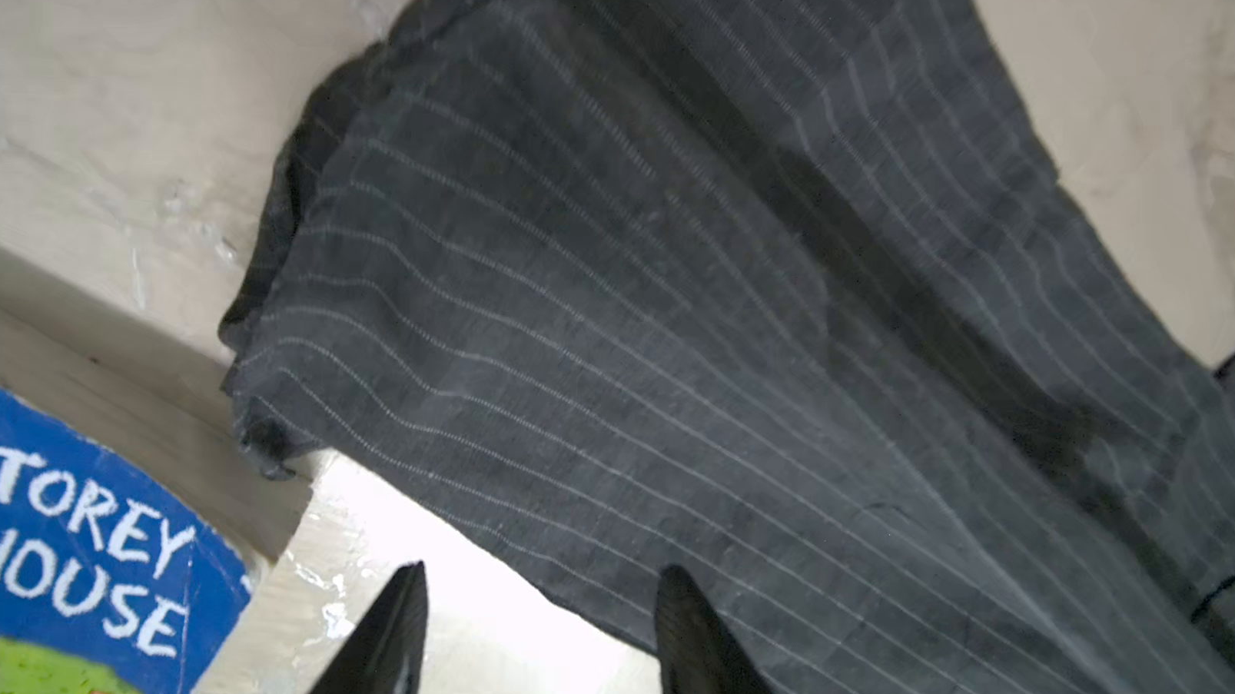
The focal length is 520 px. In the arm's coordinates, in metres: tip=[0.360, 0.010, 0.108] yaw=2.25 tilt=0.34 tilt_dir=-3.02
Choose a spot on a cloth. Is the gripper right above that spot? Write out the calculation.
Cloth: at (588, 173)
Going straight down, the gripper lands at: (500, 449)
Offset right in the picture ≈ 0.016 m
Offset up in the picture ≈ 0.072 m
Picture right, in the arm's axes = (cos(yaw), sin(yaw)) = (cos(2.25), sin(2.25)) = (-0.628, 0.778)
Picture up, in the arm's axes = (-sin(yaw), cos(yaw)) = (-0.778, -0.628)
Move = offset right × picture right + offset up × picture up = 0.016 × (-0.628, 0.778) + 0.072 × (-0.778, -0.628) = (-0.066, -0.033) m
Goal = tip + move = (0.360, 0.010) + (-0.066, -0.033) = (0.294, -0.023) m
Distance to move = √((-0.066)² + (-0.033)²) = 0.074 m
Lined up (within 0.02 m)? 0.074 ≥ 0.02, so no
